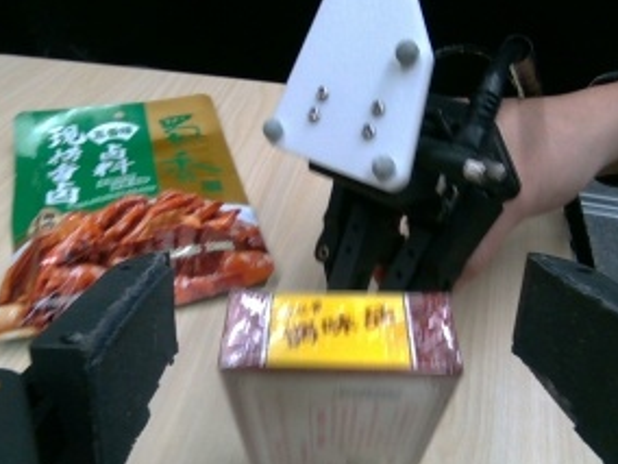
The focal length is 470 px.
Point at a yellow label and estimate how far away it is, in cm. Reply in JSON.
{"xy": [338, 332], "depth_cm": 12.7}
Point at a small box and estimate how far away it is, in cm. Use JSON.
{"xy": [340, 360], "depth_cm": 12.1}
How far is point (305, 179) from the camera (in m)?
0.355
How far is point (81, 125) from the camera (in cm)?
39.3
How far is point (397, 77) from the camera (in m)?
0.140
